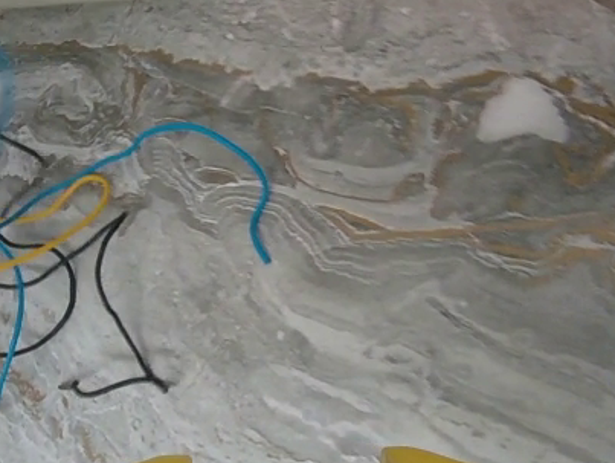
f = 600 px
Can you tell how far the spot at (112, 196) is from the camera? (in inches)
8.4
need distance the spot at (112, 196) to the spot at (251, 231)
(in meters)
0.061
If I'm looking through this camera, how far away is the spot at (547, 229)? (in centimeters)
15.0
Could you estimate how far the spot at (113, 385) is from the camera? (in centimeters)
19.7
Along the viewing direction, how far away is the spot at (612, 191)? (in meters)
0.146
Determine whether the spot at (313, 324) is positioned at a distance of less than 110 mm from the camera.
No
